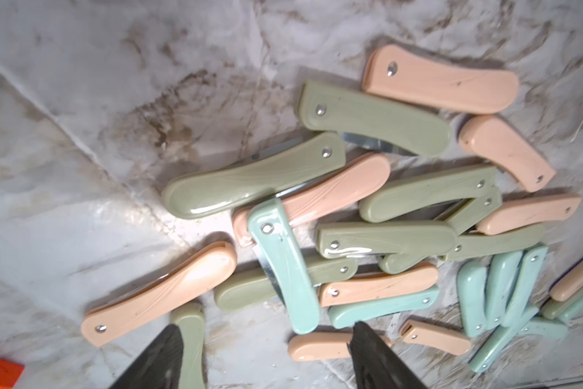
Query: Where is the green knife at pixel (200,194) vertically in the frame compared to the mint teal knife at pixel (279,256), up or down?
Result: up
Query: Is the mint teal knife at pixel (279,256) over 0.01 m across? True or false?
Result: True.
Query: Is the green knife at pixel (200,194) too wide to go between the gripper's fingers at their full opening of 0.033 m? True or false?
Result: False.
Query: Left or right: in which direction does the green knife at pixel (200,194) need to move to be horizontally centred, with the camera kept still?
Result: right
